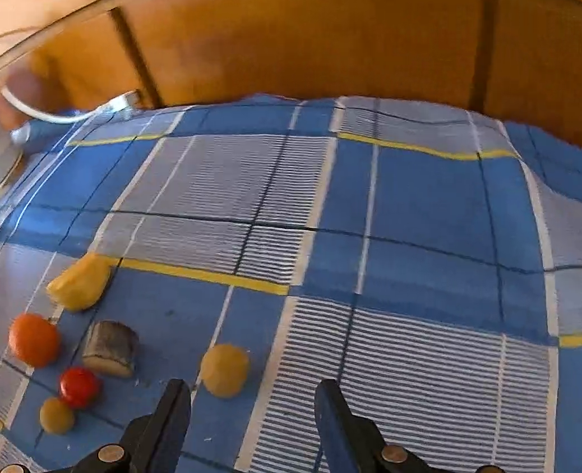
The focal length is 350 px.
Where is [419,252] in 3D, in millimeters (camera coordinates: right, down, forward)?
(84, 8, 215)

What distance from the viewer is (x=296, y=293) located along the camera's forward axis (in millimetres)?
206

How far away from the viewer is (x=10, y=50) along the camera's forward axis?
0.334m

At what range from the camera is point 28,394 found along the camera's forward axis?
0.172 metres

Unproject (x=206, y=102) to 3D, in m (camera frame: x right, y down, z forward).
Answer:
(-0.101, -0.172, 0.403)

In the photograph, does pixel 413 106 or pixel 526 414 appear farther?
pixel 413 106

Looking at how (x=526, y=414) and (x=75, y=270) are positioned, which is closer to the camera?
(x=526, y=414)

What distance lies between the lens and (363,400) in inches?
6.35

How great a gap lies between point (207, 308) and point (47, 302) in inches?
5.62

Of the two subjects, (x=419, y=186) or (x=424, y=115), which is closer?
(x=419, y=186)

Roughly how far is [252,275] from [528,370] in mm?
185

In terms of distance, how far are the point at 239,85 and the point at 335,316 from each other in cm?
30.2

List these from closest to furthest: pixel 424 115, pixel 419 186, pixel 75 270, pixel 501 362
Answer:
pixel 501 362
pixel 75 270
pixel 419 186
pixel 424 115

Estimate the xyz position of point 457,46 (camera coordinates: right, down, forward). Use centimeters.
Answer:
(17.0, -19.7, 28.0)

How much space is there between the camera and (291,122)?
1.038 ft

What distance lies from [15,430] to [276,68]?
41.4cm

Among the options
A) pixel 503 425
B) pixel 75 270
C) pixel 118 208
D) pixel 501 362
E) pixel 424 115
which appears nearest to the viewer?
pixel 503 425

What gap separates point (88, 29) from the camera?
322 mm

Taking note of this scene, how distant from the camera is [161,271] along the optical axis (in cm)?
22.8

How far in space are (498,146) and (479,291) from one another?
15.3 centimetres

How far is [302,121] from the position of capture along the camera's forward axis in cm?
31.6

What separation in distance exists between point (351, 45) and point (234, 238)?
23.9 cm

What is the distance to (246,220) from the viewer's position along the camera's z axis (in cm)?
24.7
